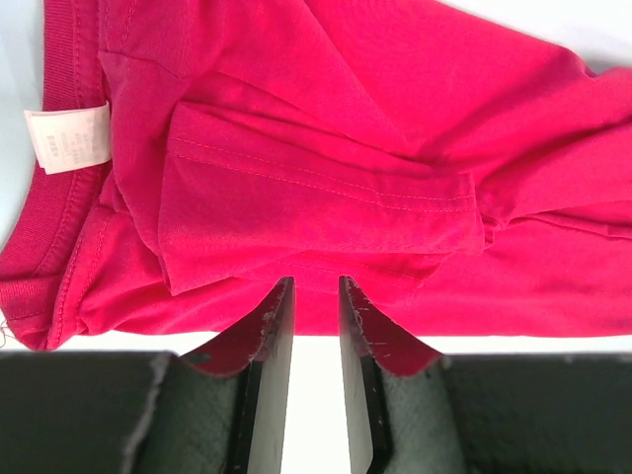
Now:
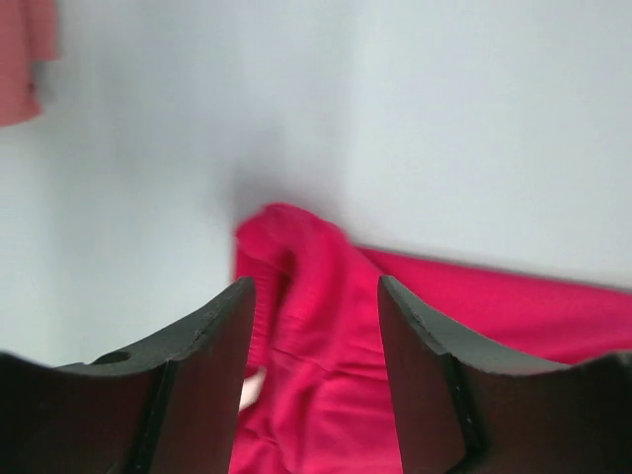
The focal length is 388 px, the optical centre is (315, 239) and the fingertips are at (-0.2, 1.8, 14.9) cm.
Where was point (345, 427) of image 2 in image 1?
[215, 183]
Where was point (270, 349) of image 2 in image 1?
[98, 53]
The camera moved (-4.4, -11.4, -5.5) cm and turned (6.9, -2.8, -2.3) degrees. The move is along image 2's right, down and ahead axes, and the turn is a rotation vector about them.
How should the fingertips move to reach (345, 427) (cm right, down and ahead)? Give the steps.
Match in image 1: (215, 183)
Lens distortion: small
Without the rotation = (215, 183) rotated by (-6.9, 2.8, 2.3) degrees = (237, 227)
Shift in y = 227 - 427 = -200 px
Pixels from centre = 227 - 239 = -12 px
Depth = (focal length * move down - pixels from centre * move ahead) / shift = (388 * (-11.4) - (-12) * (-5.5)) / (-200) = (-4423.2 - 66) / (-200) = -4489.2 / (-200) = 22.4 cm
Right of the camera = (x - centre x) * depth / focal length = (345 - 315) * 22.4 / 388 = 1.7 cm
Down from the camera = (y - centre y) * depth / focal length = (427 - 239) * 22.4 / 388 = 10.9 cm
From the fingertips = (right, down, depth) - fingertips = (1.7, 10.9, 22.4) - (-0.2, 1.8, 14.9) = (1.9, 9.1, 7.5) cm
Between the fingers? no
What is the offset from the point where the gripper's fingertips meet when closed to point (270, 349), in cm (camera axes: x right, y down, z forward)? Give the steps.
Match in image 1: (98, 53)
Lens distortion: small
Without the rotation = (98, 53) rotated by (-6.9, 2.8, 2.3) degrees = (138, 104)
Shift in y = 104 - 349 = -245 px
Pixels from centre = 104 - 239 = -135 px
Depth = (focal length * move down - pixels from centre * move ahead) / shift = (388 * (-11.4) - (-135) * (-5.5)) / (-245) = (-4423.2 - 742.5) / (-245) = -5165.7 / (-245) = 21.1 cm
Right of the camera = (x - centre x) * depth / focal length = (270 - 315) * 21.1 / 388 = -2.4 cm
Down from the camera = (y - centre y) * depth / focal length = (349 - 239) * 21.1 / 388 = 6.0 cm
From the fingertips = (right, down, depth) - fingertips = (-2.4, 6.0, 21.1) - (-0.2, 1.8, 14.9) = (-2.2, 4.2, 6.2) cm
Between the fingers? no
